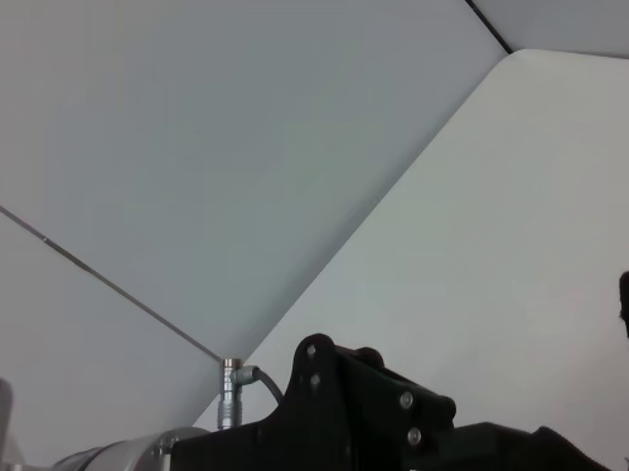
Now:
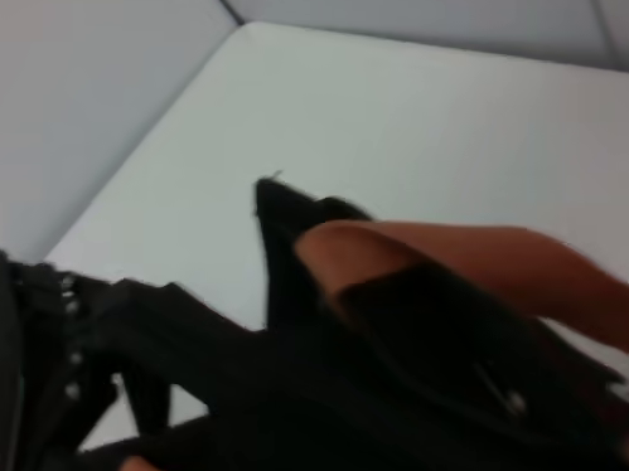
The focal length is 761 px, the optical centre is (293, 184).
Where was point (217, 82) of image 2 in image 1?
[485, 113]
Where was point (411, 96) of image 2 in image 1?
out of view
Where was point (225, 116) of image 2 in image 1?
[495, 151]
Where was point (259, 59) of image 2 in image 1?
[534, 89]
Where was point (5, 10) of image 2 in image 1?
[280, 47]
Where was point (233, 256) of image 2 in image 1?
[509, 307]
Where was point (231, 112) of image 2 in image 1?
[502, 147]
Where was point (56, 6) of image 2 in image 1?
[326, 41]
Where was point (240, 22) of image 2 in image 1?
[509, 49]
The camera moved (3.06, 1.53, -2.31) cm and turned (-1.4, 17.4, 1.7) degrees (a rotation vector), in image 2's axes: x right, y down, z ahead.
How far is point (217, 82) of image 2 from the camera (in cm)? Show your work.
In image 1: (485, 113)
Lens distortion: small
Without the rotation = (485, 113) rotated by (1.4, -17.4, -1.7) degrees = (248, 94)
Disparity in x = 248 - 217 = 31 px
Pixels from centre = 248 - 293 = -45 px
Depth = (focal length × move right - pixels from centre × move ahead) / disparity = (761 × 3.06 - (-45) × (-2.31)) / 31 = (2328.66 - 103.95) / 31 = 2224.71 / 31 = 71.8 cm
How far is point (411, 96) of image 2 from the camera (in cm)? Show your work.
In image 1: out of view, so can't triangulate
Estimated depth ≈ 56.2 cm
